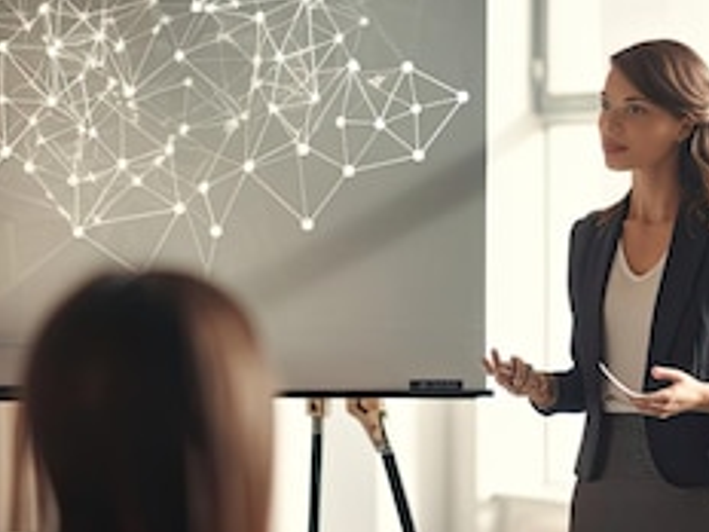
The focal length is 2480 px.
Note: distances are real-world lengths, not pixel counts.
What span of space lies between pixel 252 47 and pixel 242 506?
3103mm

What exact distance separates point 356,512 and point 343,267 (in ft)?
11.6

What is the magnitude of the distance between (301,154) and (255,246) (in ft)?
0.67

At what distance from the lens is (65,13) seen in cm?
490

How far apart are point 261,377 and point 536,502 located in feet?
20.5

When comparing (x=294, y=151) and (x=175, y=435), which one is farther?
(x=294, y=151)

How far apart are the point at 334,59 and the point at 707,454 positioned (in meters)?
1.10

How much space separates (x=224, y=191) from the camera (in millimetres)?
4891

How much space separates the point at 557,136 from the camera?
327 inches

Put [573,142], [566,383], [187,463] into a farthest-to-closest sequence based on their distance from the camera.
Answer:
[573,142]
[566,383]
[187,463]

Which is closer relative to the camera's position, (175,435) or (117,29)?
(175,435)

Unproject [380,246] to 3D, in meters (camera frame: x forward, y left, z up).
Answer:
(4.84, -0.05, 0.04)

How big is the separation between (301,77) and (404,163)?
0.87 feet

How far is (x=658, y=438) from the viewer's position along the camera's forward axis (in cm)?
453

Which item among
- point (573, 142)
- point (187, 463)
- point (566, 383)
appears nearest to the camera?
point (187, 463)

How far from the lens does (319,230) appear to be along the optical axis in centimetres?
488

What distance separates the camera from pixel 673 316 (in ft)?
14.9

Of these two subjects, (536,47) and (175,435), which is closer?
(175,435)

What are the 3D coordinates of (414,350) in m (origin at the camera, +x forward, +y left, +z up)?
(4.89, -0.12, -0.17)

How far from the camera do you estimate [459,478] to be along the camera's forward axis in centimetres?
842

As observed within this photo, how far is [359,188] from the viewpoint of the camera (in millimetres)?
4900

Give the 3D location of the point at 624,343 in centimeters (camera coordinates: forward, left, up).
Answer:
(464, -51, -15)

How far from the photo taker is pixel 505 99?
8.22 m
